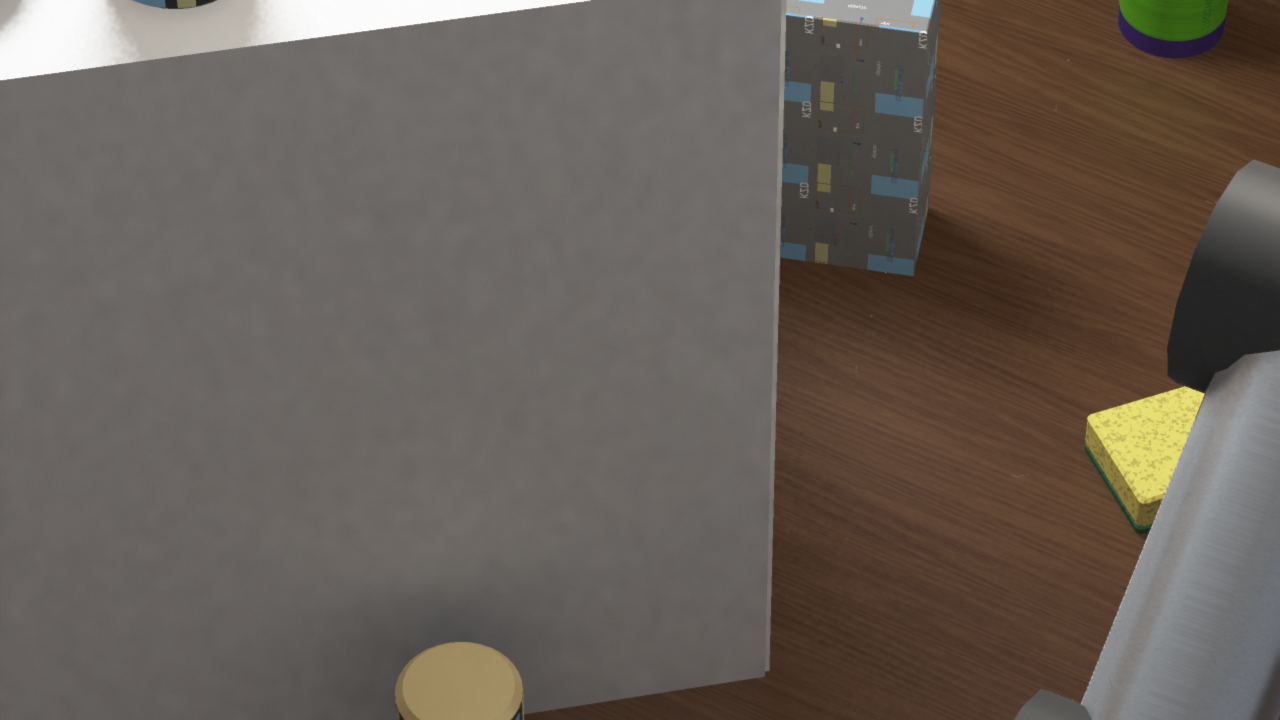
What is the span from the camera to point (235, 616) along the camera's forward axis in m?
2.25

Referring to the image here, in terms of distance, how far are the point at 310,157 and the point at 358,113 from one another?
1.34 inches

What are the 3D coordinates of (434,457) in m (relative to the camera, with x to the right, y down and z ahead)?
(-0.105, 0.050, 2.191)

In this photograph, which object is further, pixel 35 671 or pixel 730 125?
pixel 35 671

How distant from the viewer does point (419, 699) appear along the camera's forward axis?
220.7cm

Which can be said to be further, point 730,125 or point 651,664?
point 651,664

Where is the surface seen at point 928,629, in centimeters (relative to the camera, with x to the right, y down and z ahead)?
(16.1, 15.0, 239.6)

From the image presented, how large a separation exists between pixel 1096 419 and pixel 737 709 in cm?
28.3

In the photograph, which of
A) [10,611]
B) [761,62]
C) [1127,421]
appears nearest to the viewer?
[761,62]

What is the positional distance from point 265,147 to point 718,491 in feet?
1.20

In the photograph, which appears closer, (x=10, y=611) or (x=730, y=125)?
(x=730, y=125)

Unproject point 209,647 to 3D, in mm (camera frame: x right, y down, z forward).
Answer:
(-227, 152, 2264)

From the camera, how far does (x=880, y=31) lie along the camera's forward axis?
244.8 centimetres

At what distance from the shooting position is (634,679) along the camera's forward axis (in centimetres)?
235.2

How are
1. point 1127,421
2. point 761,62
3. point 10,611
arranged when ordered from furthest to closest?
point 1127,421 > point 10,611 > point 761,62

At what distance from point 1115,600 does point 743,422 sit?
30.4 cm

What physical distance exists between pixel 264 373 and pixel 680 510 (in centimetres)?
25.8

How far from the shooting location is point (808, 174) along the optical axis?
8.337ft

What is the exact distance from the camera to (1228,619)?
1.76 m

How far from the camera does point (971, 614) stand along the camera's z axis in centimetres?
240.3

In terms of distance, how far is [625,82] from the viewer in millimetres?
2029

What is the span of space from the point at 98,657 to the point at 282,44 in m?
0.43

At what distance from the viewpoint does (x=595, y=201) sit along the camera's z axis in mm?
2082
